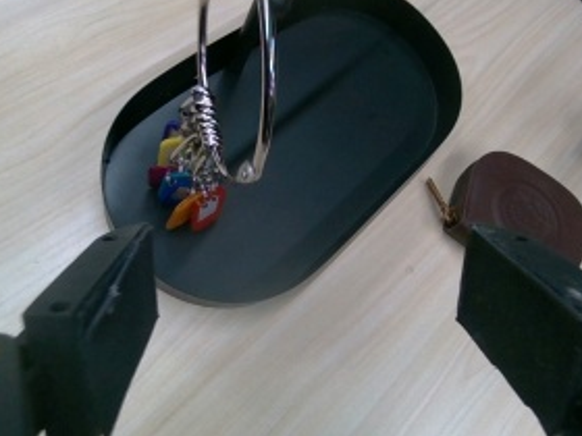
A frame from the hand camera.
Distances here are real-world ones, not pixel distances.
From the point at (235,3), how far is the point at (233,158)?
0.133 m

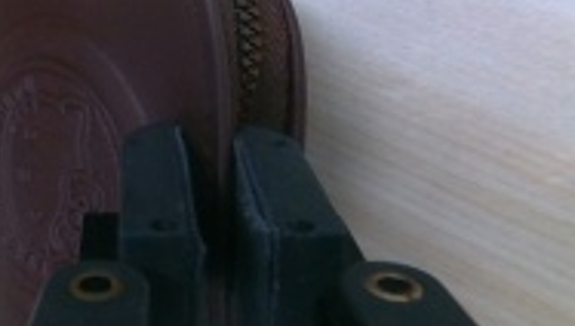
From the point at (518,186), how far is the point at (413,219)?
0.021 m

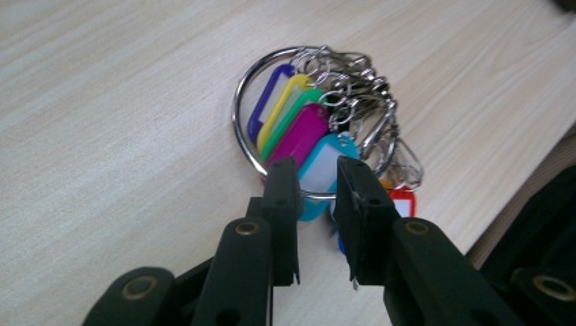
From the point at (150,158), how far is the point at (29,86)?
0.058 m

